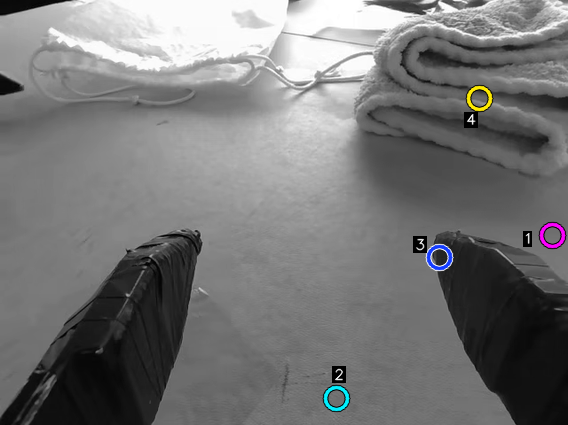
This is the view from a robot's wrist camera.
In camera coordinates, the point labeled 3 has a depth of 9.8 centimetres.
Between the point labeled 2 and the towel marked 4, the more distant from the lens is the towel marked 4.
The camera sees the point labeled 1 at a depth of 15.4 centimetres.
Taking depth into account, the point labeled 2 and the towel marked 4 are 17.5 centimetres apart.
